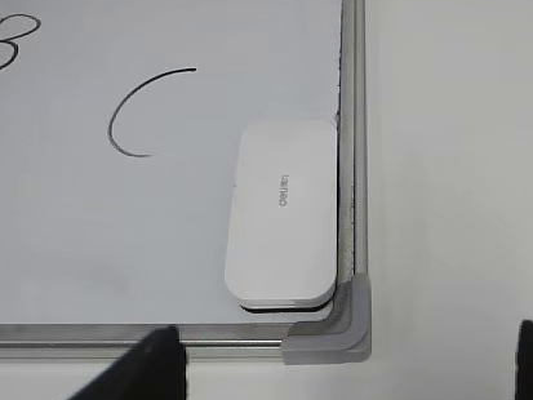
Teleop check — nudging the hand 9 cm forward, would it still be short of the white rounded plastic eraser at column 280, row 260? Yes
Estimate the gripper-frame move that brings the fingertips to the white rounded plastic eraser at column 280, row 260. 3.2 cm to the left, 7.9 cm down, 20.4 cm forward
